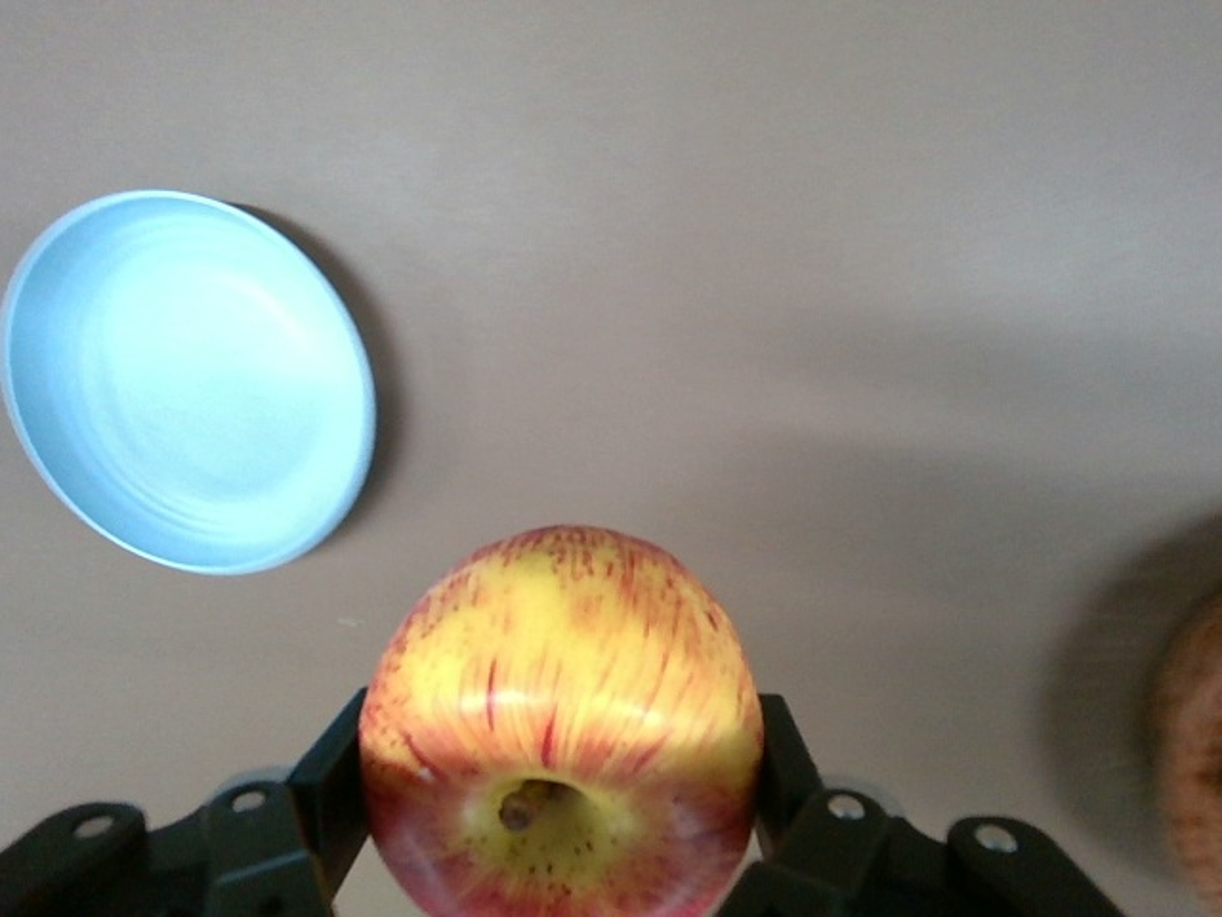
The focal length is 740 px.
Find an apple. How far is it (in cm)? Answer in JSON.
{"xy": [562, 725], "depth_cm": 10.7}
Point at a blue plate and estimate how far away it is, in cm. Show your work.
Location: (188, 381)
Opposite edges: (189, 195), (189, 568)
Size in the image = 568 - 195 = 373 px
Physical size ≈ 19.5 cm
Depth = focal length · physical size / size in the image = 740 · 19.5 / 373 = 38.7 cm
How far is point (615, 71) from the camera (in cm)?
34.0
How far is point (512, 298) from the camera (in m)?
0.371
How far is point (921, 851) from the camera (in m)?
0.107
